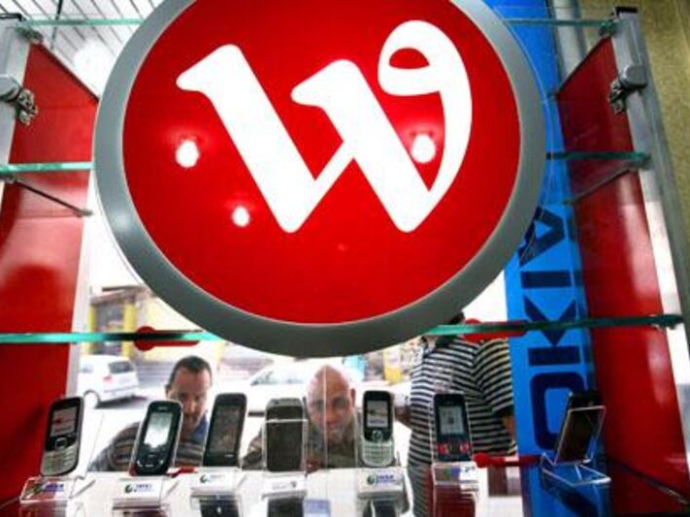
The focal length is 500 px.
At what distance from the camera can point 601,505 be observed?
78 centimetres

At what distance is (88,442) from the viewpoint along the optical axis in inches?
39.5

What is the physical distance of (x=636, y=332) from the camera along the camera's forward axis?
3.04 feet

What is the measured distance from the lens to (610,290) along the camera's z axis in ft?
3.35

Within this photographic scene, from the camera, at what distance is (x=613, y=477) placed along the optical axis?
2.94ft

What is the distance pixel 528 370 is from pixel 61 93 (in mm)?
1288

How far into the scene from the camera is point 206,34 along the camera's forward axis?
0.80 meters

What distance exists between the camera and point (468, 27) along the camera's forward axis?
2.68 feet

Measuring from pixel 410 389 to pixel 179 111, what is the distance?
73cm

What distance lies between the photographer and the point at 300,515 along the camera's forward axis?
781mm

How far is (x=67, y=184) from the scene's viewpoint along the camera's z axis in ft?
3.52

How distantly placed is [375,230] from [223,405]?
1.60ft

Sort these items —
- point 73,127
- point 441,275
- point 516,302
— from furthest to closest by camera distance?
point 516,302 → point 73,127 → point 441,275

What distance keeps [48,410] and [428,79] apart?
3.20 feet

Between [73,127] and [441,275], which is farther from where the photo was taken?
[73,127]

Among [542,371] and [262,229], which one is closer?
[262,229]

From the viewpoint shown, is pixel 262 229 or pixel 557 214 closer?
pixel 262 229

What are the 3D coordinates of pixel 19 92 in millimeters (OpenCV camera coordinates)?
(-582, -297, 884)

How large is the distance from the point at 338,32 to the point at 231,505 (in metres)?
0.80

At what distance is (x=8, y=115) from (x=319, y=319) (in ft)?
2.27

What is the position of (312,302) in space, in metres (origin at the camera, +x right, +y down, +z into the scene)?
(-0.05, 0.06, 0.71)

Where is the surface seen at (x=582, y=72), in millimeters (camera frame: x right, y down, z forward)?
(517, -406, 1082)

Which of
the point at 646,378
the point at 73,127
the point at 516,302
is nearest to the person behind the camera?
the point at 646,378
